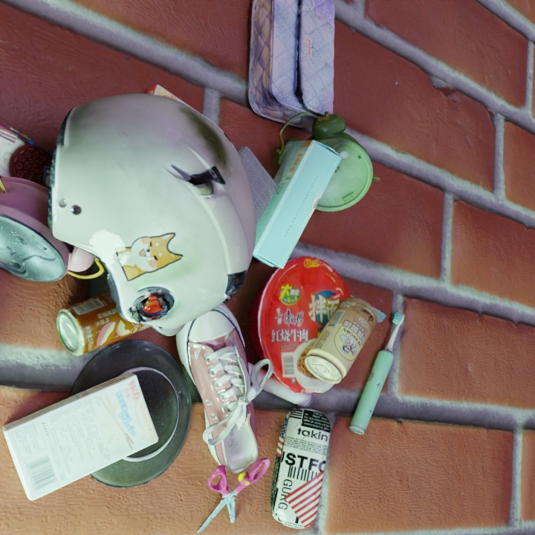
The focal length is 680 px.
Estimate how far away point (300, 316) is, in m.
0.941
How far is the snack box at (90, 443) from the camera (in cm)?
76.5
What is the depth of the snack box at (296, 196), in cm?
93.0
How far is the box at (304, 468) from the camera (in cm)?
97.4
